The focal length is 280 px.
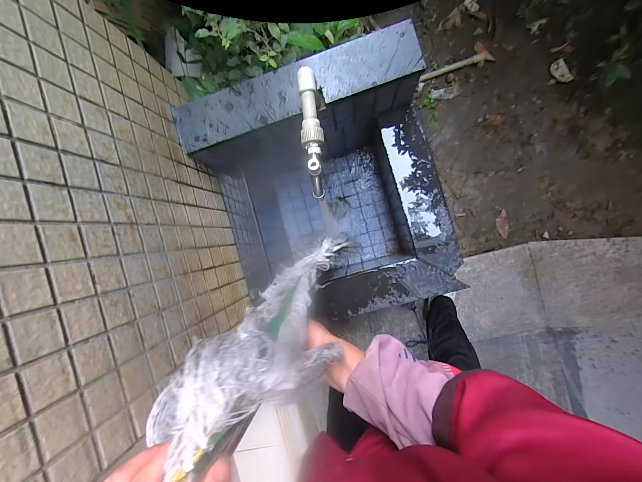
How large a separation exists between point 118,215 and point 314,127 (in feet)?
1.15

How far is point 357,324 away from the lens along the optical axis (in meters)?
1.07

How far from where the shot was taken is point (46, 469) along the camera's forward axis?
275 millimetres

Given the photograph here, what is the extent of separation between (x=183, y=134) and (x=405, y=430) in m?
0.69

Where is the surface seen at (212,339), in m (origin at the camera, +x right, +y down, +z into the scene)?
(-0.099, 0.089, 0.256)

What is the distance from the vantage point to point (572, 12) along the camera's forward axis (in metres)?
0.89

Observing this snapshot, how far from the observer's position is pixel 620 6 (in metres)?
0.80

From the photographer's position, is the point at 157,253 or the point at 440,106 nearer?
the point at 157,253

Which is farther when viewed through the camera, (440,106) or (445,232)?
(440,106)

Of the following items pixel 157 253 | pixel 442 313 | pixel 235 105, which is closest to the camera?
pixel 157 253

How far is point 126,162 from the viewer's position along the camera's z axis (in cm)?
48.7

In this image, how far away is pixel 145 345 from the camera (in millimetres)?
426

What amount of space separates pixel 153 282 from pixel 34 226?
179 millimetres

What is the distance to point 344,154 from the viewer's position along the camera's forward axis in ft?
3.37

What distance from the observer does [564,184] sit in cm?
100.3

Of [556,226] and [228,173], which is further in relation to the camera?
[556,226]

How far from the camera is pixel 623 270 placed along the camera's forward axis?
0.96m

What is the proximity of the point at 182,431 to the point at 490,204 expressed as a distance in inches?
44.58

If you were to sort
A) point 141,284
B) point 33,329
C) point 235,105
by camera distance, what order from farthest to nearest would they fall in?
point 235,105
point 141,284
point 33,329

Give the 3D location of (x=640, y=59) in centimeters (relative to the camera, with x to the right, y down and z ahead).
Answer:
(93.3, -53.0, 82.9)

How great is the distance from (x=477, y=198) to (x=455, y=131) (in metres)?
0.25

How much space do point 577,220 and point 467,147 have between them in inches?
18.19

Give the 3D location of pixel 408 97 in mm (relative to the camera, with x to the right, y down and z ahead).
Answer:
(212, -348, 690)
